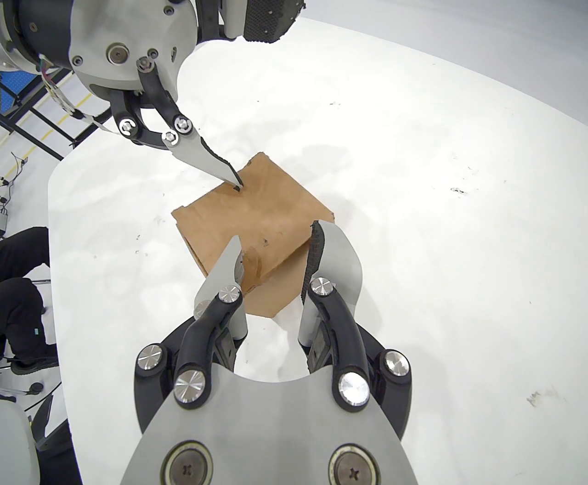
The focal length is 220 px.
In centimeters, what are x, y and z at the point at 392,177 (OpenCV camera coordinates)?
(11.1, -5.7, 21.0)

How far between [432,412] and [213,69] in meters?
0.55

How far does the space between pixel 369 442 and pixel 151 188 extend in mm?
354

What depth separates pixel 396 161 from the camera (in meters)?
0.22

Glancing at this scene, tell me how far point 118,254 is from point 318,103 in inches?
12.62

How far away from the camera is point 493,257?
0.523 feet

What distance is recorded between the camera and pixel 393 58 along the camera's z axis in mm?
272

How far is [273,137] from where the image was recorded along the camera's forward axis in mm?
282

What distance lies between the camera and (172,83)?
132mm

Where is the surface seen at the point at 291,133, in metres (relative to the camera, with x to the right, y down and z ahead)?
(0.015, -0.129, 0.275)

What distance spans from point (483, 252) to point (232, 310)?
19.6cm

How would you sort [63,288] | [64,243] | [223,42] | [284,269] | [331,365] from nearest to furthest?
[331,365], [284,269], [63,288], [64,243], [223,42]

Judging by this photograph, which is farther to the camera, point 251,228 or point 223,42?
point 223,42

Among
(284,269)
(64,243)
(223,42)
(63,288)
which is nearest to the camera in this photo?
(284,269)

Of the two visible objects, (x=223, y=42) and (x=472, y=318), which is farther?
(x=223, y=42)

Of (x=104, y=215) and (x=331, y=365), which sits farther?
(x=104, y=215)

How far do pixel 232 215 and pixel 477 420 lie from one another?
0.20 meters

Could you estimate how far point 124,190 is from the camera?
0.34 meters

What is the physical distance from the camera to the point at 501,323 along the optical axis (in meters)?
0.14

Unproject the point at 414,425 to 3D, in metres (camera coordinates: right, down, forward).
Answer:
(0.090, 0.123, 0.136)

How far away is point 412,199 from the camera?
0.20 meters

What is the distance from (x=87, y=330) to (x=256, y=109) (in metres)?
0.35

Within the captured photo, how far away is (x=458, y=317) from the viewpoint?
0.15m
